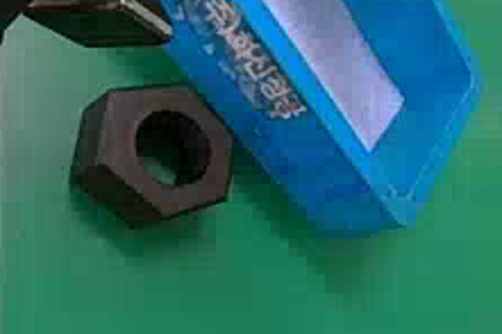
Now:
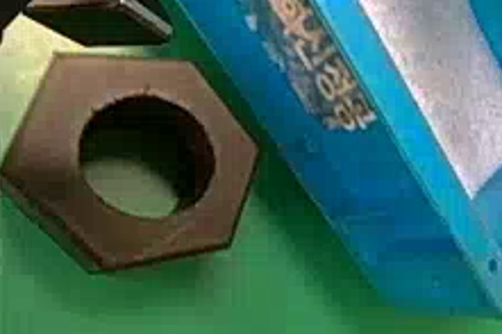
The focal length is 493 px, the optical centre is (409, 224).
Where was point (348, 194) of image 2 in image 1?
[288, 160]
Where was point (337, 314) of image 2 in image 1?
[288, 244]
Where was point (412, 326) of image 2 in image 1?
[338, 248]
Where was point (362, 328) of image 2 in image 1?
[305, 252]
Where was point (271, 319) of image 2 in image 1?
[246, 250]
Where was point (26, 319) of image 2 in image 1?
[100, 261]
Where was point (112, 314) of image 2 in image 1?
[149, 254]
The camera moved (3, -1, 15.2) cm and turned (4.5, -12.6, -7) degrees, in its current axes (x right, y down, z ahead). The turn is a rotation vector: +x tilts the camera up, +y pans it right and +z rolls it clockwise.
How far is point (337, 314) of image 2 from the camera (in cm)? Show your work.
Same point in image 1: (288, 244)
Lens distortion: small
Without the rotation = (288, 244) rotated by (-4.5, 12.6, 7) degrees = (394, 274)
Shift in x = 394 - 337 = 57 px
Pixels from centre = 394 - 409 = -15 px
Depth = (focal length · move right - pixels from centre · move ahead) / shift = (493 · 3 - (-15) · 15.2) / 57 = (1479 - (-228)) / 57 = 1707 / 57 = 29.9 cm
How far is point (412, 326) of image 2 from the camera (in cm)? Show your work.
Same point in image 1: (338, 248)
Lens distortion: small
Without the rotation = (338, 248) rotated by (-4.5, 12.6, 7) degrees = (442, 285)
Shift in y = 285 - 326 = -41 px
Pixels from centre = 285 - 224 = 61 px
Depth = (focal length · move down - pixels from centre · move ahead) / shift = (493 · (-1) - 61 · 15.2) / (-41) = (-493 - 927.2) / (-41) = -1420.2 / (-41) = 34.6 cm
